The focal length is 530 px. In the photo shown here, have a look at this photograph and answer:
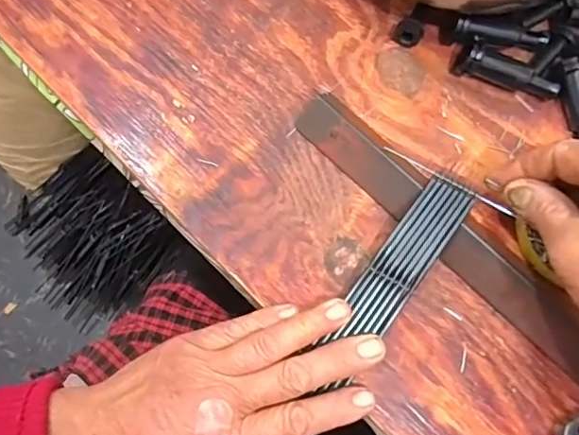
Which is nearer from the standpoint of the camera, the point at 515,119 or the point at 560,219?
the point at 560,219

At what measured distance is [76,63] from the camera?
347mm

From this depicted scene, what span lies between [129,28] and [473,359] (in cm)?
31.1

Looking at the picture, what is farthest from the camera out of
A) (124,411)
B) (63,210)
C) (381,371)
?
(63,210)

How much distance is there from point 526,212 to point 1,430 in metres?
0.31

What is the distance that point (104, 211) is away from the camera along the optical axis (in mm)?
934

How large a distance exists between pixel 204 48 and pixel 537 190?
227 millimetres

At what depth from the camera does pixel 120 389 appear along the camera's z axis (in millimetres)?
293

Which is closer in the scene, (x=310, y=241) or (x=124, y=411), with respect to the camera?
(x=124, y=411)

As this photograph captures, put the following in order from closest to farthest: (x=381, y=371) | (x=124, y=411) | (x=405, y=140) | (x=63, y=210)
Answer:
(x=124, y=411)
(x=381, y=371)
(x=405, y=140)
(x=63, y=210)

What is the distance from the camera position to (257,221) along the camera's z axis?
0.33 m

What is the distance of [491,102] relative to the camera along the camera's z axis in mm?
375

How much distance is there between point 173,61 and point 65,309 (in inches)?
28.21

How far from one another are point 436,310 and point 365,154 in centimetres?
10.7

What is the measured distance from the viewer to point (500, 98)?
0.38m

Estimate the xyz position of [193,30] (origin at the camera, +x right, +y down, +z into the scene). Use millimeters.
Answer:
(-68, -130, 363)

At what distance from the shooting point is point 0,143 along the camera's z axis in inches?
37.60

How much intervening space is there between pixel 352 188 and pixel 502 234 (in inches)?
3.91

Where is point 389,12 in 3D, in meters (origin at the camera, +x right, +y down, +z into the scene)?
(0.069, -0.145, 0.384)

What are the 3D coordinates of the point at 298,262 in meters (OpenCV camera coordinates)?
(0.004, 0.028, 0.330)

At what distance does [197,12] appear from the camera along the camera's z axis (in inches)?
14.43

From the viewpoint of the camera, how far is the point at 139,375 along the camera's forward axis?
296 mm

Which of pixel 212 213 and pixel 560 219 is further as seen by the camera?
pixel 212 213
